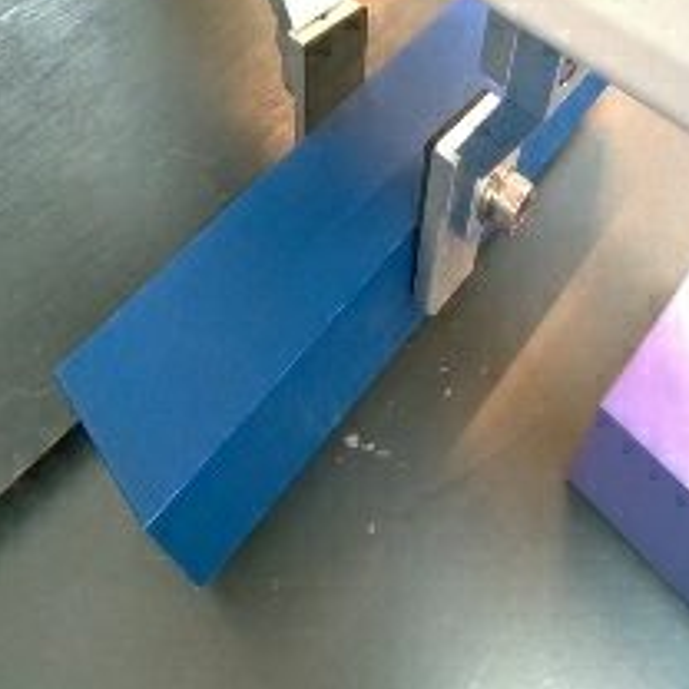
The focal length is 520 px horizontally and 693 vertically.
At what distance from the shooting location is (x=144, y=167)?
156mm

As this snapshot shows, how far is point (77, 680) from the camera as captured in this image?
0.421 feet

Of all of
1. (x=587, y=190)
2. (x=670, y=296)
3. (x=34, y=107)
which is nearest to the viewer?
(x=34, y=107)

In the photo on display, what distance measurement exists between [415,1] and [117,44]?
11.2cm

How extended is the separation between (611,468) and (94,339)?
0.418ft

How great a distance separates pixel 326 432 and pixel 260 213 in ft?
0.168

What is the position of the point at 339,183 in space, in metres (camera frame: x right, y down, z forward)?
(-0.001, -0.034, 0.147)

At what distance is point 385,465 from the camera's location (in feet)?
0.484

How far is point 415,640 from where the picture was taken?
0.418ft

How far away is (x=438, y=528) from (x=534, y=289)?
7.0cm

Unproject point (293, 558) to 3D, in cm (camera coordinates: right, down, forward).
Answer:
(-1.4, 4.2, 13.8)

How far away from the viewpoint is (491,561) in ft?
0.440

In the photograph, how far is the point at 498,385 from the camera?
156mm

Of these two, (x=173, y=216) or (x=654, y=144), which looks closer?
(x=173, y=216)

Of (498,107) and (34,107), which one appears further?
(34,107)

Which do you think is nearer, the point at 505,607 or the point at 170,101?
the point at 505,607

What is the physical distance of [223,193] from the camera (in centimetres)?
16.7

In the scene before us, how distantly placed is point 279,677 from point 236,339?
62 mm

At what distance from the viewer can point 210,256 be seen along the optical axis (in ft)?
0.447

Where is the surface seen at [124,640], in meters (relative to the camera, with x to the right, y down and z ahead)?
(-0.056, 0.056, 0.132)

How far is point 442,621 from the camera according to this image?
5.07 inches

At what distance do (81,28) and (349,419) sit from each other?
0.383 feet

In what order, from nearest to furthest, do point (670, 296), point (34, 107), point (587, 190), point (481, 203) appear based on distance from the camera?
point (481, 203) → point (34, 107) → point (670, 296) → point (587, 190)
